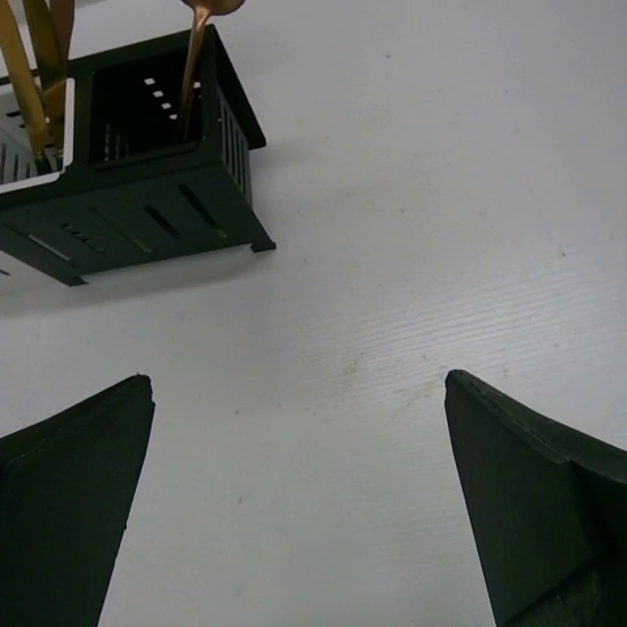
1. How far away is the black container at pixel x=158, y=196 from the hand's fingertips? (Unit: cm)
22.5
